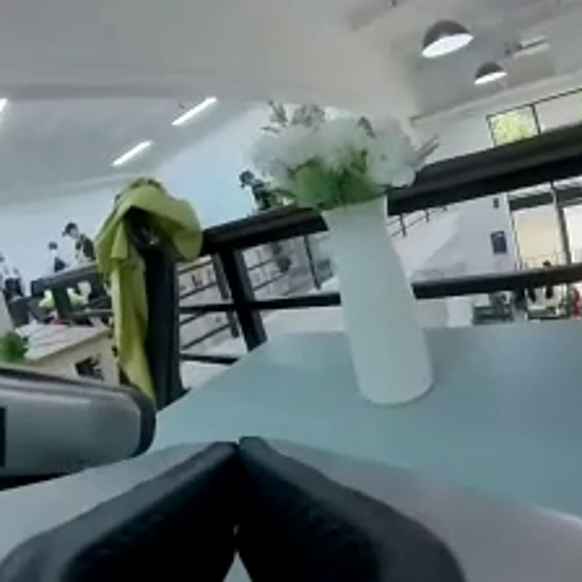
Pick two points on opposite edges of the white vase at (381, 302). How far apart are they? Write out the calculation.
Real span ~ 8.3 cm
Edge pixels: (340, 312), (411, 296)
Span in the image = sqrt((411 - 340)**2 + (312 - 296)**2) = 73 px
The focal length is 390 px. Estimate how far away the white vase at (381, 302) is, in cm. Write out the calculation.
Distance = focal length * real span / span in the image = 390 * 8.3 / 73 = 44.3 cm
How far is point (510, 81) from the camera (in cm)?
487.3
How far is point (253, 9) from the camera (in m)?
3.689
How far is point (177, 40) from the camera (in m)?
3.054
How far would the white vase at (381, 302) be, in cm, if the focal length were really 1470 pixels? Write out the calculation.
Distance = focal length * real span / span in the image = 1470 * 8.3 / 73 = 167.1 cm
